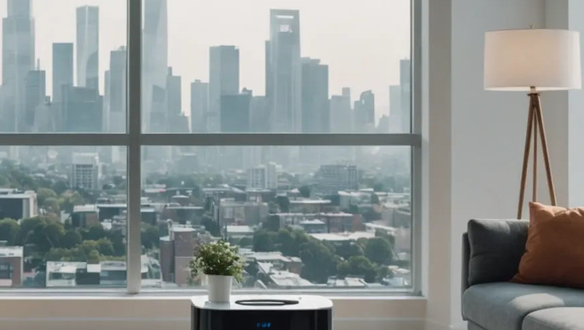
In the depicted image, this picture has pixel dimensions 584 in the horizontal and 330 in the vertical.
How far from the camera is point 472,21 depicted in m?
6.07

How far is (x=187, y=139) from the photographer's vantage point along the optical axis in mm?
6236

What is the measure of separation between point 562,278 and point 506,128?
4.70ft

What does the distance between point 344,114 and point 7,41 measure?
84.5 inches

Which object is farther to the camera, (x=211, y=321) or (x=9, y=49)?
(x=9, y=49)

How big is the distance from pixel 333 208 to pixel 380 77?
0.87 meters

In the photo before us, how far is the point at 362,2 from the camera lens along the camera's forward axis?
638 cm

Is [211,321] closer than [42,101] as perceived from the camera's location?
Yes

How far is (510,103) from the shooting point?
6.10 meters

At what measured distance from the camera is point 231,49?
631cm

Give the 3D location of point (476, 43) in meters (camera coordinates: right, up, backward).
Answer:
(1.08, 0.71, -6.07)

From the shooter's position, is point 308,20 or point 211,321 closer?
point 211,321

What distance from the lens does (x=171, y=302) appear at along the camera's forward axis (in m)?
6.08

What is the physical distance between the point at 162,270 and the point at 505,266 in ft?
7.17

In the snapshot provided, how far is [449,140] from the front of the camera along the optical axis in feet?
19.8

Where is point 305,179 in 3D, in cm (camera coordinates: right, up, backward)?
(8, -9, -637)

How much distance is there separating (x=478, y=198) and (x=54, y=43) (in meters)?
2.74

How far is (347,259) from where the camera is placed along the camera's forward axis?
639 centimetres

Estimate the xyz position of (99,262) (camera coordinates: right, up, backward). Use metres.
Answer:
(-1.20, -0.60, -6.24)

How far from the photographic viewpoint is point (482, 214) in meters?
6.10

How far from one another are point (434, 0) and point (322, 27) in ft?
2.31
